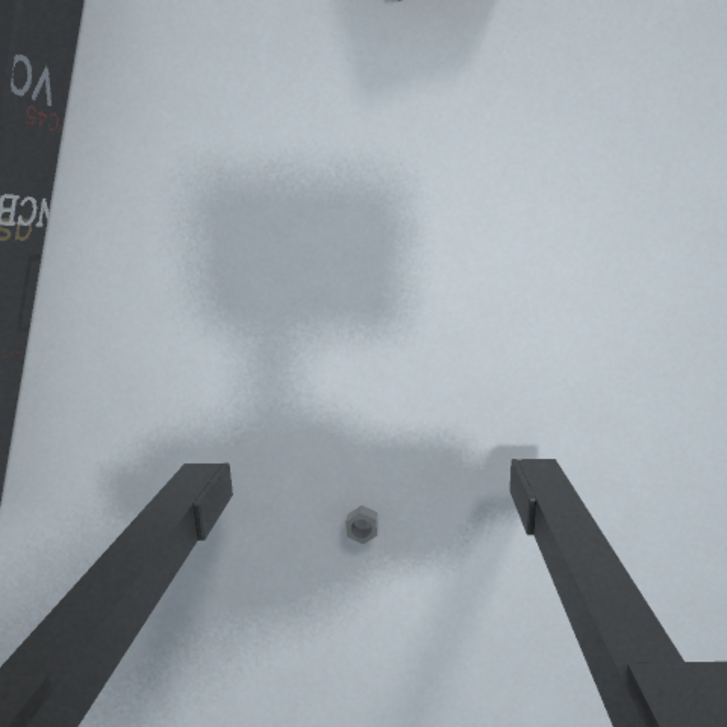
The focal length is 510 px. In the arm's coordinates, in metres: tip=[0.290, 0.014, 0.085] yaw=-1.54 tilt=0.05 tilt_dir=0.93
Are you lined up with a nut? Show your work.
Nut: at (358, 532)
Going straight down, the gripper lands at: (375, 456)
Gap right in the picture ≈ -0.006 m
Gap up in the picture ≈ -0.025 m
Picture right, in the arm's axes = (cos(yaw), sin(yaw)) = (cos(-1.54), sin(-1.54)) = (0.031, -1.000)
Picture up, in the arm's axes = (-sin(yaw), cos(yaw)) = (1.000, 0.031)
Move = gap right * picture right + gap up * picture up = -0.006 * (0.031, -1.000) + (-0.025) * (1.000, 0.031) = (-0.025, 0.005) m
Goal = tip + move = (0.290, 0.014) + (-0.025, 0.005) = (0.265, 0.019) m
Distance to move = sqrt((-0.025)^2 + 0.005^2) = 0.025 m
Lined up (within 0.02 m)? 0.025 >= 0.02, so no
